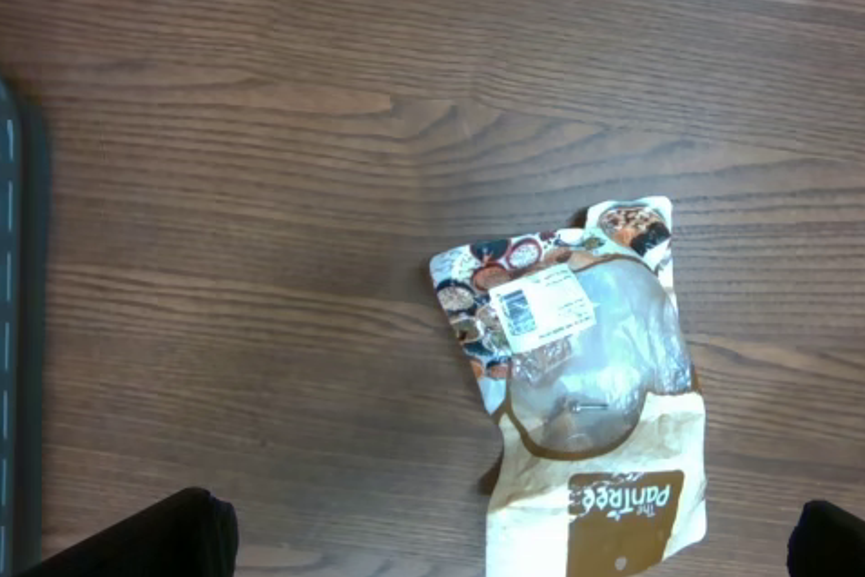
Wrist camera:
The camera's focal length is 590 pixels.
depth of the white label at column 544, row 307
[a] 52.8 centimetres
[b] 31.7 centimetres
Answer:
b
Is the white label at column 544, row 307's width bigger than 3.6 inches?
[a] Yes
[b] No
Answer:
b
